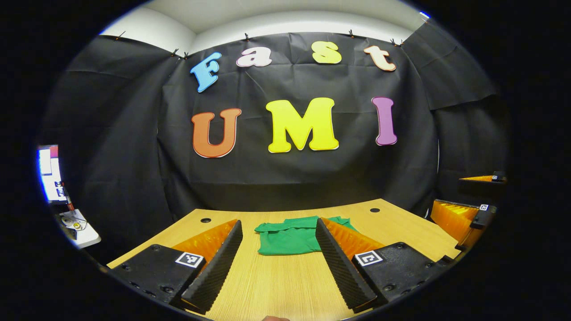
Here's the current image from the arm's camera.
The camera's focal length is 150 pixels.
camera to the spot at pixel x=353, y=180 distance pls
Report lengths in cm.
Approximately 69.1 centimeters.

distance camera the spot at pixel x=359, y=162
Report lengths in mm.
It's roughly 656 millimeters from the lens.

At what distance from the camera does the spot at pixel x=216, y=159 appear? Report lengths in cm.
69.7 centimeters from the camera.

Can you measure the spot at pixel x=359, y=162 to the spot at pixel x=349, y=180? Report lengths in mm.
Best guess: 122 millimeters.

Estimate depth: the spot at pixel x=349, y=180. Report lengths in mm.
693 millimeters or so.

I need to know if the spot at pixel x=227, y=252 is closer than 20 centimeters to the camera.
Yes

